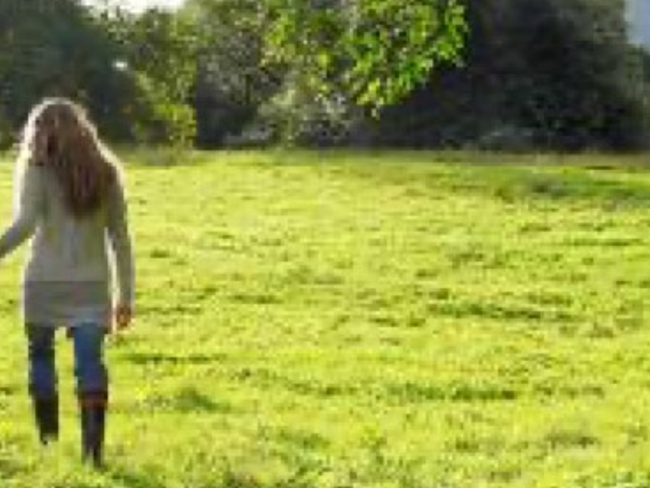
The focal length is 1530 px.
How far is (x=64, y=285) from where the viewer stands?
10465 millimetres

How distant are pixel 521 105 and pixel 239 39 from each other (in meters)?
15.4

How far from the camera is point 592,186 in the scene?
3601cm

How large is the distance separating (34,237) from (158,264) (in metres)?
15.3

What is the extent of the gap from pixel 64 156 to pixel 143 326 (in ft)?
32.2

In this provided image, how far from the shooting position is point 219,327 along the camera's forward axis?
20.2 metres

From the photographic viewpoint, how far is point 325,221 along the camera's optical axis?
102ft

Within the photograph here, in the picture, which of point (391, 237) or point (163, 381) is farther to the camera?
point (391, 237)

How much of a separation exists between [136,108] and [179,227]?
29.3 metres

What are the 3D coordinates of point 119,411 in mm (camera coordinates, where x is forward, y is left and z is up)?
(13803, 1824, -1483)

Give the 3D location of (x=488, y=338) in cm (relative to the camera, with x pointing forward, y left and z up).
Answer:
(2006, -215, -124)

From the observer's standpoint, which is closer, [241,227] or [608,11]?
[241,227]

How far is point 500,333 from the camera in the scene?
2076cm

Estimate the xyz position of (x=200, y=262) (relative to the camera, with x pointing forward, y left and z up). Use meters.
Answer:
(26.17, 2.10, -0.31)

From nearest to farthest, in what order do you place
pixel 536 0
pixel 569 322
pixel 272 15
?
pixel 272 15 → pixel 569 322 → pixel 536 0

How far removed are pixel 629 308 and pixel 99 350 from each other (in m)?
14.2

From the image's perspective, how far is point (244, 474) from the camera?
10259 mm

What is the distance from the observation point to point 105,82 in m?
57.5

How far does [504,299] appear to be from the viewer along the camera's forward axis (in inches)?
919

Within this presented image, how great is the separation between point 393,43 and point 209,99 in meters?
56.5

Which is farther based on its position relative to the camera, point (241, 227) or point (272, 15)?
point (241, 227)

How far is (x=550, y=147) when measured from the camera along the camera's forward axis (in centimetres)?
5624

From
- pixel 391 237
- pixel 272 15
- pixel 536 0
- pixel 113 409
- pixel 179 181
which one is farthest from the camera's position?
pixel 536 0
